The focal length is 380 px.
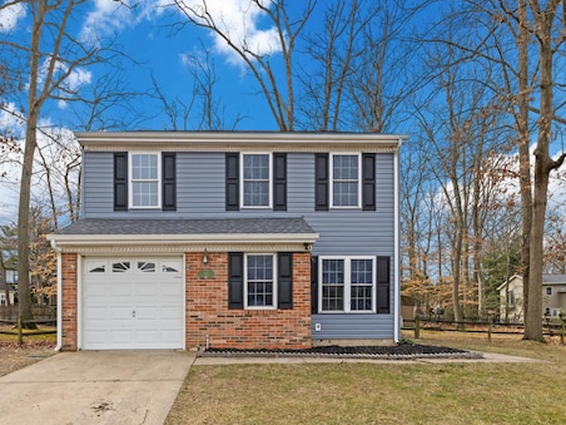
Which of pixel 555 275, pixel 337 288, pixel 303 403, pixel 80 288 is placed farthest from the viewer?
pixel 555 275

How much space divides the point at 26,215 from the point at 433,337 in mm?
17649

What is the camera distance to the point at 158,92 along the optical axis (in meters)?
22.0

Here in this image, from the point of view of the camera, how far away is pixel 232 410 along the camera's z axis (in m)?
5.29

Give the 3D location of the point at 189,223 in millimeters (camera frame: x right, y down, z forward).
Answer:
(-2622, 316, 10482)

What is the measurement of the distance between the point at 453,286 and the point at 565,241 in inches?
249

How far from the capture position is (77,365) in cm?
765

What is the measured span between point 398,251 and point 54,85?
16.0 metres

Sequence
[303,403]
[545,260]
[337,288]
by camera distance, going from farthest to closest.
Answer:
[545,260] → [337,288] → [303,403]

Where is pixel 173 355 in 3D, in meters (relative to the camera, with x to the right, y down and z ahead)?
(-2.63, 3.41, 8.80)

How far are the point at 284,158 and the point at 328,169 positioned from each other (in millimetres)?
1330

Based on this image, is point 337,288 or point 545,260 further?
point 545,260

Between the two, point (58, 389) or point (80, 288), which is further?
point (80, 288)

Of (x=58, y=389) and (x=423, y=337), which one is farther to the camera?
(x=423, y=337)

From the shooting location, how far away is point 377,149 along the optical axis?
1177 centimetres

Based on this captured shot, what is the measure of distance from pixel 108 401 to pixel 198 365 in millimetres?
2515

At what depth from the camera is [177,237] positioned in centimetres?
932

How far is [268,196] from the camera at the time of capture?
450 inches

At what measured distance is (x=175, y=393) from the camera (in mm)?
6043

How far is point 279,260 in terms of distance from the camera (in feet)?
32.8

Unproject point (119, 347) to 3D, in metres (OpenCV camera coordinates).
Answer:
(-4.18, 3.45, 9.27)

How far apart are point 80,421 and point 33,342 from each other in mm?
7908

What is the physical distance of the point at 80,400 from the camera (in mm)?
5550
